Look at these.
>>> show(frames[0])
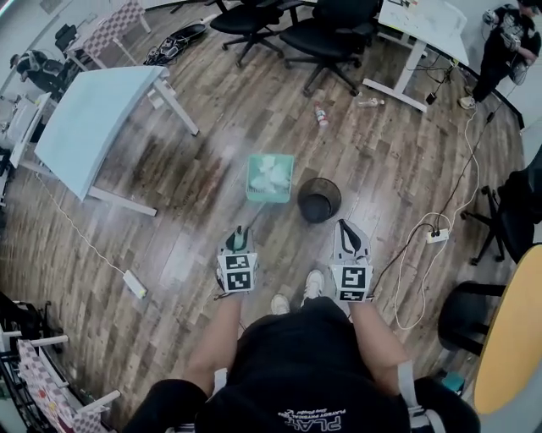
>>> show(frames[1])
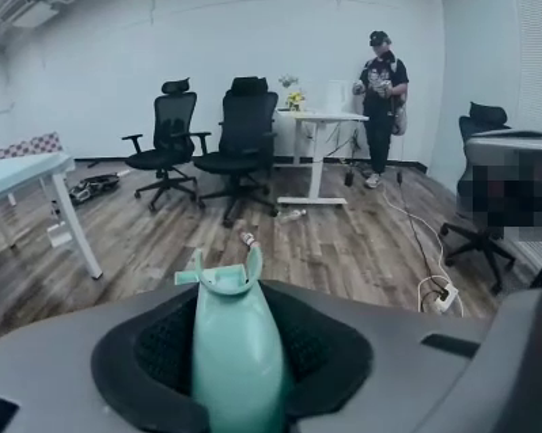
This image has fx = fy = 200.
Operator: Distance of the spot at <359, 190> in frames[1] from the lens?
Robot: 6.6 feet
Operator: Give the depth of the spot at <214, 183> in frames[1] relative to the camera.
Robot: 6.7 feet
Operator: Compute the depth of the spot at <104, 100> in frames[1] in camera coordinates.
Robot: 6.9 feet
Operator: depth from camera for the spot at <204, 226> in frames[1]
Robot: 4.7 feet
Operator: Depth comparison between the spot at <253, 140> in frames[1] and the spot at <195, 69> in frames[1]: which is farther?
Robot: The spot at <195, 69> in frames[1]
